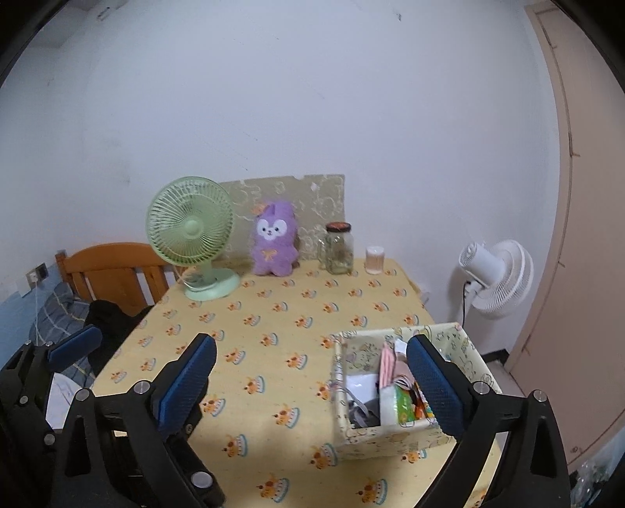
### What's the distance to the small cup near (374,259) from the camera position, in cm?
68.4 cm

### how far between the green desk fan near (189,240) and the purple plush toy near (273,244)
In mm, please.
256 mm

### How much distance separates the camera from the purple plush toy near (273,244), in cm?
68.7 cm

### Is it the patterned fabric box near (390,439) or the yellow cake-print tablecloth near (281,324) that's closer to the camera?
The patterned fabric box

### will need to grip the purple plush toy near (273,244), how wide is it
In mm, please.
126 mm

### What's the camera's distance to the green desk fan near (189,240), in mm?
491 mm

